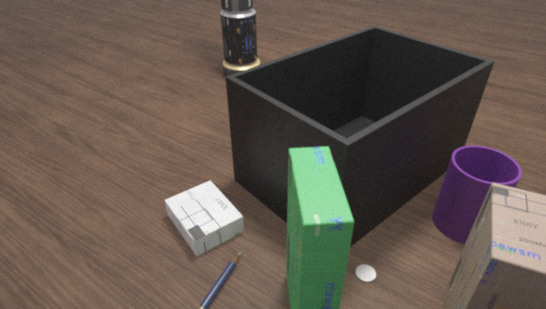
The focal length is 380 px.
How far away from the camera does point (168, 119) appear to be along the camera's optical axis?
72.8cm

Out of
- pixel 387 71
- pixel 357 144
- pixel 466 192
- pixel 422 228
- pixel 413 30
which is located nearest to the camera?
pixel 357 144

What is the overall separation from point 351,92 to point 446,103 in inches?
8.57

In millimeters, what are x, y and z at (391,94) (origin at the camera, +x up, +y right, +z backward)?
(103, 202, -656)

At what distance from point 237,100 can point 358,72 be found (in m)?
0.270

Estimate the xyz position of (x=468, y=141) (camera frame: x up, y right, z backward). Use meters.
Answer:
(0.022, 0.337, -0.661)

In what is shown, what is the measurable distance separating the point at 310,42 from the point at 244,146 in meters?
0.630

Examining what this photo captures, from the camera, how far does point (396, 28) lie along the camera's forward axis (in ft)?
3.736

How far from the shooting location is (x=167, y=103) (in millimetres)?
777

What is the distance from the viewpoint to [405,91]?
0.631 metres

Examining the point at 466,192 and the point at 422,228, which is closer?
the point at 466,192

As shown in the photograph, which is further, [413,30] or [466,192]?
[413,30]

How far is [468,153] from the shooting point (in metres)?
0.483

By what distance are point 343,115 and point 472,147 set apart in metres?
0.249

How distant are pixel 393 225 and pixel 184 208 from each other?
0.275 meters

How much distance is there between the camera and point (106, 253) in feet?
1.547

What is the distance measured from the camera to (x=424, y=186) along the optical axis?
22.00 inches

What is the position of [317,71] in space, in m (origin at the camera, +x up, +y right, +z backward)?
(0.126, 0.067, -0.583)

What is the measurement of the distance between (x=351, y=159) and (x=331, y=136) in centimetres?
3.0

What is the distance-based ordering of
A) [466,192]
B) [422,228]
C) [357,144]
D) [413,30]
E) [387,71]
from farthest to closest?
[413,30] > [387,71] > [422,228] > [466,192] > [357,144]

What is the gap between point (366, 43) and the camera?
633 mm

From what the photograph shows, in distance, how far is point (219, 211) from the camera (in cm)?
48.8
